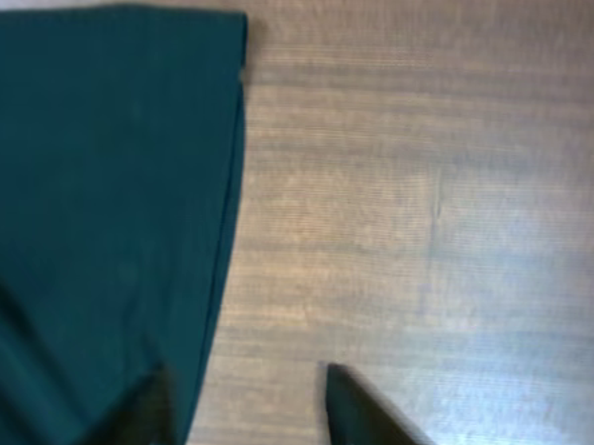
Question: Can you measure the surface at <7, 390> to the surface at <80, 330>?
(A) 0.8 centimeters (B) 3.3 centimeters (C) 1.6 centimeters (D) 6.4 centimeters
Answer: D

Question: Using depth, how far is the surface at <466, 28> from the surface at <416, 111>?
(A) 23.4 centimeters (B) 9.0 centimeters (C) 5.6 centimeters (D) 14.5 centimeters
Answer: C

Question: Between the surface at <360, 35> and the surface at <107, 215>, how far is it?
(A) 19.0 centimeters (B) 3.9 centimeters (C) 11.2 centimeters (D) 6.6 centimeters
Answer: A

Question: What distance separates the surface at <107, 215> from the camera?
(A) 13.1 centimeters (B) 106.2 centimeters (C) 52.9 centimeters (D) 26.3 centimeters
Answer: D

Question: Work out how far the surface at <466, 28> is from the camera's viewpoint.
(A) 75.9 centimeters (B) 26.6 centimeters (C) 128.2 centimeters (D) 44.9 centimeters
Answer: B

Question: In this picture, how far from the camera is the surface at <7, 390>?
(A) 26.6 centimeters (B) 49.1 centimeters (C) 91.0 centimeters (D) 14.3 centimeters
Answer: A

